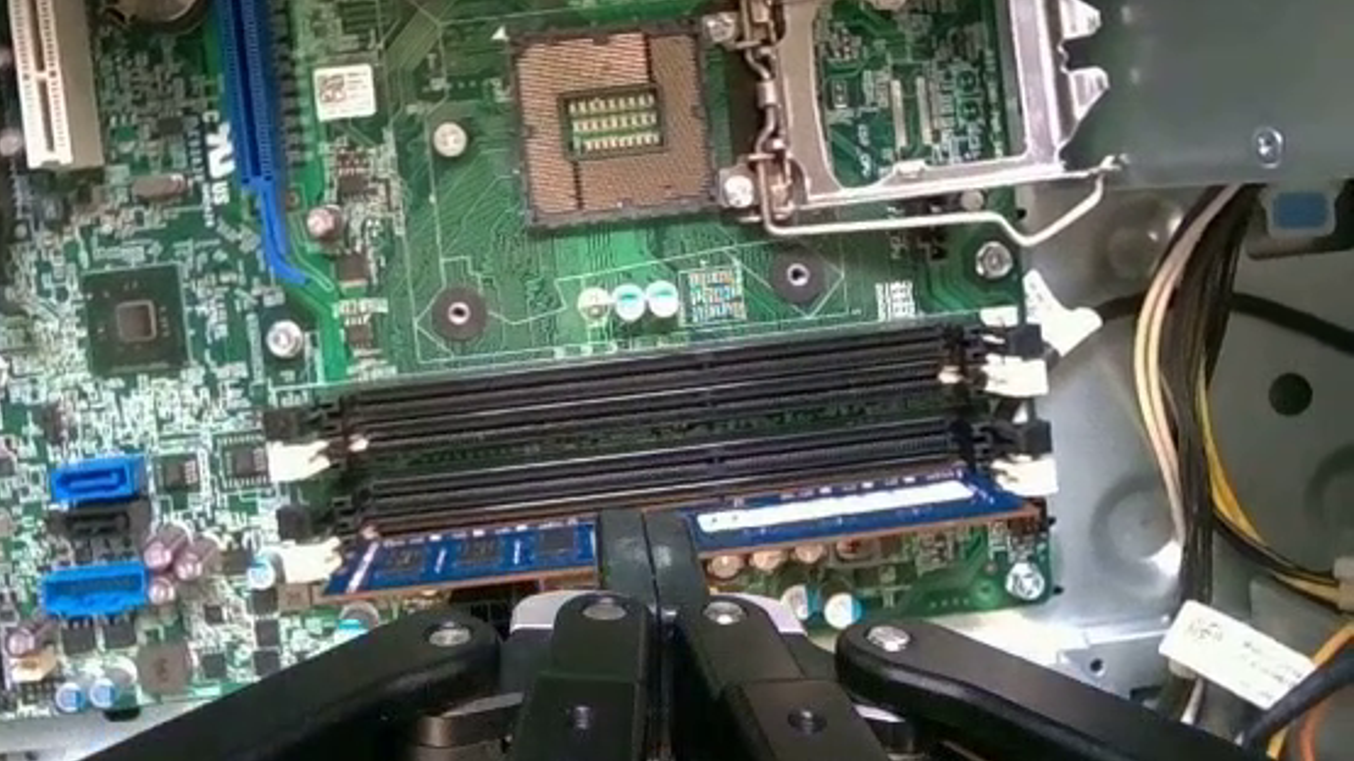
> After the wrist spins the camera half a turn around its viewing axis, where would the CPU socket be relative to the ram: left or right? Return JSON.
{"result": "right"}
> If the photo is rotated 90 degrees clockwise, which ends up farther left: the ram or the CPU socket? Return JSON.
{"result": "the ram"}
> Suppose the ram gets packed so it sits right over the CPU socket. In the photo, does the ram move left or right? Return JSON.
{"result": "left"}
